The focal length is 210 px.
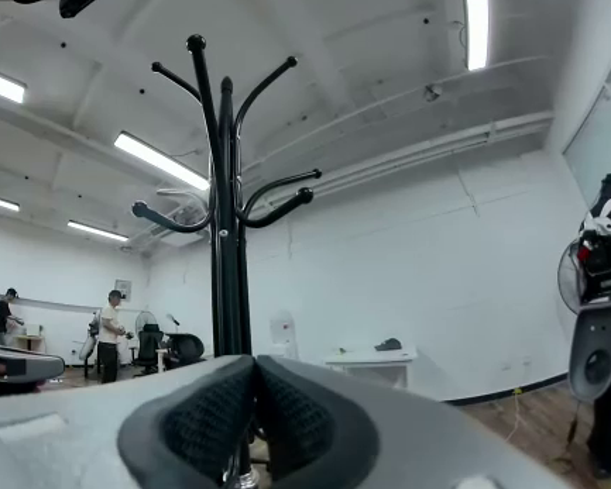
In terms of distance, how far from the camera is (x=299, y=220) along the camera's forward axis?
10.808 feet

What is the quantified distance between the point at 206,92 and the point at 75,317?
5.50 meters

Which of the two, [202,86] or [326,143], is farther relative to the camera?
[326,143]

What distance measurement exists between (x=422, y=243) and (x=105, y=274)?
6150mm

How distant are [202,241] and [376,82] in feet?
13.52

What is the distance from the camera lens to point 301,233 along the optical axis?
3218mm

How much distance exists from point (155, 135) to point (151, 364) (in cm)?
415.7

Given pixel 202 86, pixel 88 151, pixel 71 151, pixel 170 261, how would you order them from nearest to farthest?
pixel 202 86
pixel 71 151
pixel 88 151
pixel 170 261

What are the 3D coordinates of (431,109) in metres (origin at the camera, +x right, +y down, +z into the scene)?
(1.725, -1.746, 2.456)

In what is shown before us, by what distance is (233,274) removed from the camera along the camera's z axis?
27.8 centimetres

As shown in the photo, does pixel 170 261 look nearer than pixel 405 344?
No

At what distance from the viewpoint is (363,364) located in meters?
1.93

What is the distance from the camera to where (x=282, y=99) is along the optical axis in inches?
99.17

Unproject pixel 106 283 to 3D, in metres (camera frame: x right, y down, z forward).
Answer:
(-4.548, 0.934, 3.532)

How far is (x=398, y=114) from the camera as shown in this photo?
98.16 inches

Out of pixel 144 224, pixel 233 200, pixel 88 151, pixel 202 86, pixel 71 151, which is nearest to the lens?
pixel 202 86

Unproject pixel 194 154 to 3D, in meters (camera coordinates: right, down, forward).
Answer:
(-1.673, -1.436, 2.849)

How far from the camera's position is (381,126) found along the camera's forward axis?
2.76 m

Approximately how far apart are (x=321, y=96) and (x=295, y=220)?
1.82 m

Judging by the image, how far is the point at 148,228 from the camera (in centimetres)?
352.1

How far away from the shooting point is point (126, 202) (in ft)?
10.24

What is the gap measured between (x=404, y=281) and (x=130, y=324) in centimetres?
571.3

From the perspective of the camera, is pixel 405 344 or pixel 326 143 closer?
pixel 405 344
